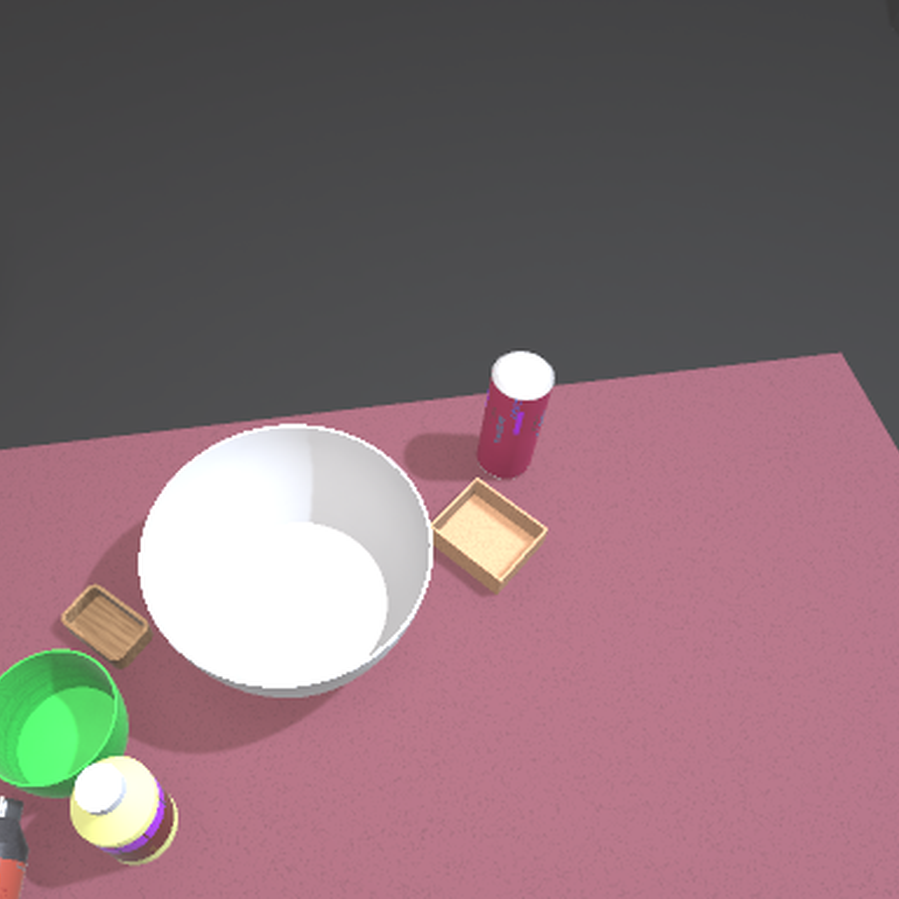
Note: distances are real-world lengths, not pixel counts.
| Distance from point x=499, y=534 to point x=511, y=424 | 109 millimetres |
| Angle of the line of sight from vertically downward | 34° |
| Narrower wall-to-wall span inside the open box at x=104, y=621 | 36 millimetres |
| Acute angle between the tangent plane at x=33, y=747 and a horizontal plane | 0° |
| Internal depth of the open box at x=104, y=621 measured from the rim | 17 millimetres |
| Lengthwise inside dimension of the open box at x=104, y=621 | 62 millimetres |
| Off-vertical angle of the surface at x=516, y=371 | 90° |
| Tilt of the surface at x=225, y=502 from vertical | 18° |
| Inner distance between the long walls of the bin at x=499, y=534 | 65 millimetres |
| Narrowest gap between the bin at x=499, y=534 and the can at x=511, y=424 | 23 millimetres |
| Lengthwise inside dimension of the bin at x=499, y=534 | 77 millimetres |
